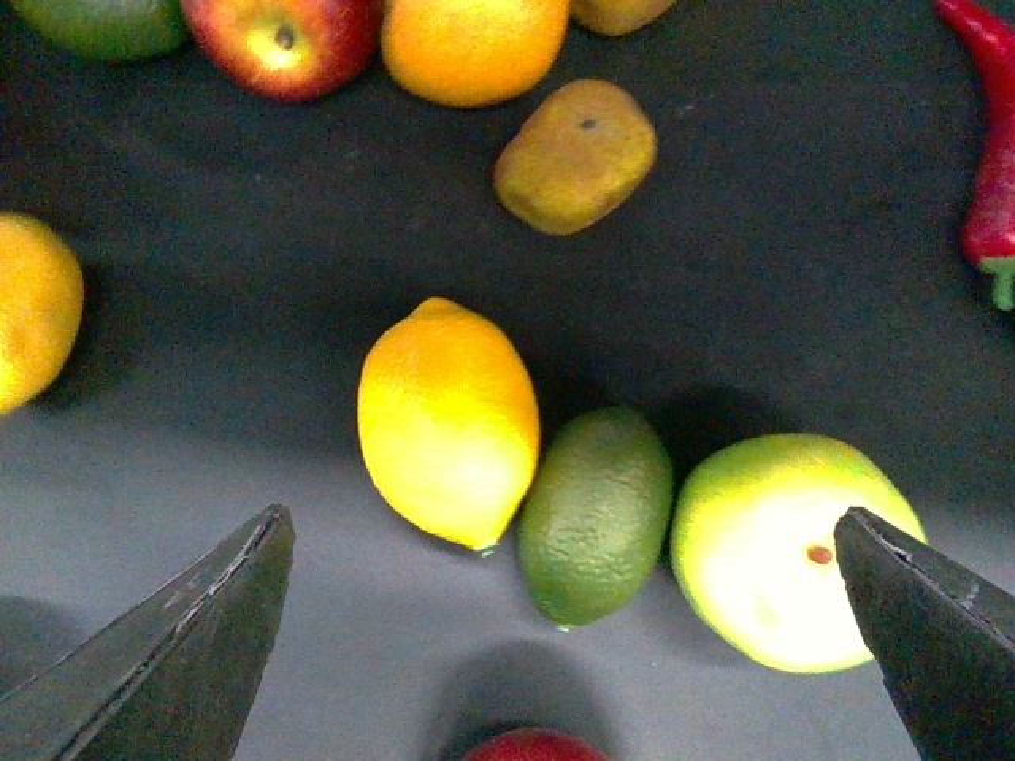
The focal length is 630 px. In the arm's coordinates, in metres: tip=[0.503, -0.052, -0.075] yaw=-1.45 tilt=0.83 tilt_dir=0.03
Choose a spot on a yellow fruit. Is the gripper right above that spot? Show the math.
Yellow fruit: pixel (449, 413)
Spot straight below the gripper: (482, 562)
Error right in the image ≈ -0.016 m
Error up in the image ≈ 0.044 m
Image right, in the arm's axes = (cos(yaw), sin(yaw)) = (cos(-1.45), sin(-1.45)) = (0.121, -0.993)
Image up, in the arm's axes = (-sin(yaw), cos(yaw)) = (0.993, 0.121)
Move = error right × image right + error up × image up = -0.016 × (0.121, -0.993) + 0.044 × (0.993, 0.121) = (0.042, 0.021) m
New position = tip + move = (0.503, -0.052) + (0.042, 0.021) = (0.545, -0.031) m
Distance to move = √(0.042² + 0.021²) = 0.047 m
Lined up (within 0.02 m)? 0.047 ≥ 0.02, so no
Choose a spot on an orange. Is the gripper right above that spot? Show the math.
Orange: pixel (463, 54)
Spot straight below the gripper: (482, 562)
Error right in the image ≈ -0.016 m
Error up in the image ≈ 0.196 m
Image right, in the arm's axes = (cos(yaw), sin(yaw)) = (cos(-1.45), sin(-1.45)) = (0.121, -0.993)
Image up, in the arm's axes = (-sin(yaw), cos(yaw)) = (0.993, 0.121)
Move = error right × image right + error up × image up = -0.016 × (0.121, -0.993) + 0.196 × (0.993, 0.121) = (0.193, 0.040) m
New position = tip + move = (0.503, -0.052) + (0.193, 0.040) = (0.696, -0.012) m
Distance to move = √(0.193² + 0.040²) = 0.197 m
Lined up (within 0.02 m)? 0.197 ≥ 0.02, so no
